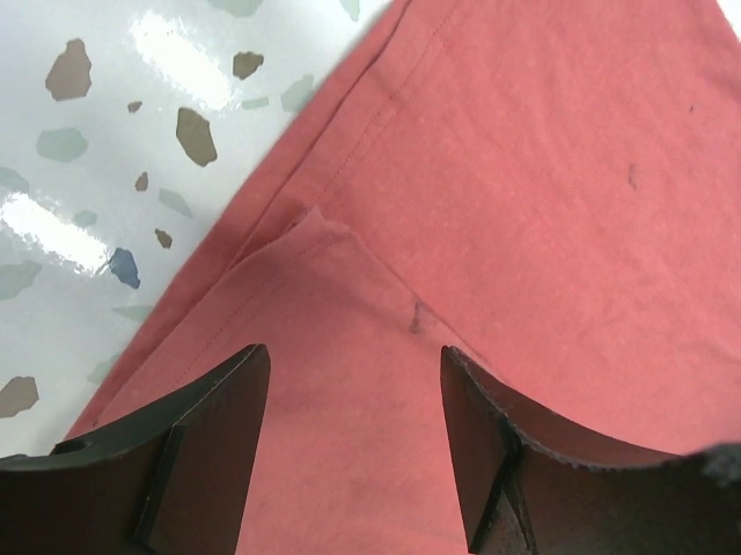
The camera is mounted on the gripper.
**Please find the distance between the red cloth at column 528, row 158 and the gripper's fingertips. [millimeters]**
135 millimeters

